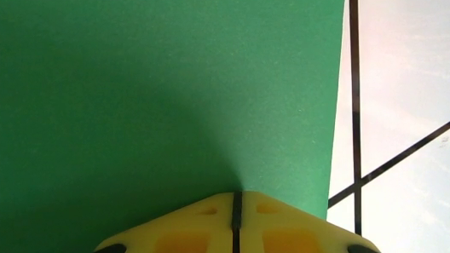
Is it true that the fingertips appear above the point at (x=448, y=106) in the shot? no
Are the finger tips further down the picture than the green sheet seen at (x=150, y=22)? yes
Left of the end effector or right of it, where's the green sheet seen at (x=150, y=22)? left
